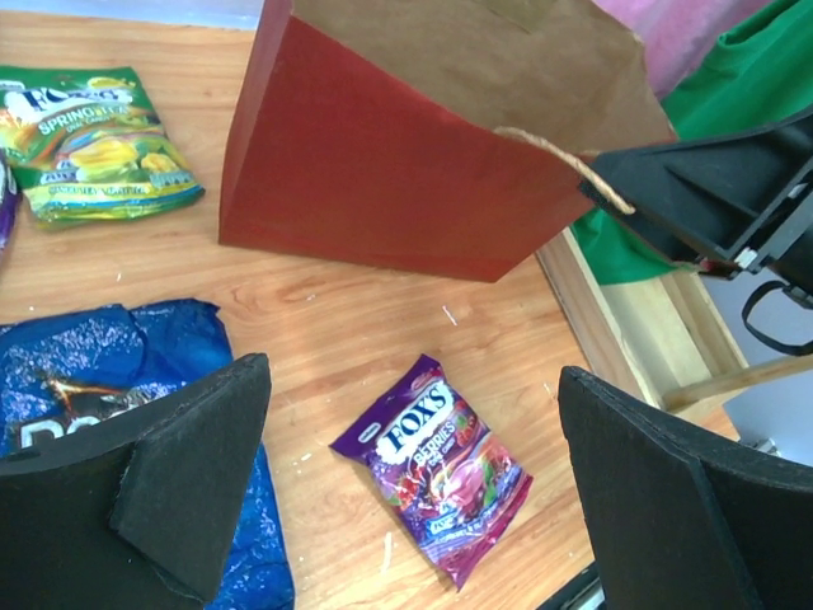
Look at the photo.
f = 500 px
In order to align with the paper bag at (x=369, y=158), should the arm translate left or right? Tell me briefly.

For the paper bag, it's left.

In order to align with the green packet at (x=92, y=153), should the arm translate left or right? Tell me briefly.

For the green packet at (x=92, y=153), it's left.

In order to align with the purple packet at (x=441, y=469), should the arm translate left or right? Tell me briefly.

For the purple packet at (x=441, y=469), it's right.

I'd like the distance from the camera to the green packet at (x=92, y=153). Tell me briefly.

About 16.3 inches.

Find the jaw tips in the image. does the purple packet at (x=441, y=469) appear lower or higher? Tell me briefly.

In the image, the purple packet at (x=441, y=469) appears lower than the jaw tips.

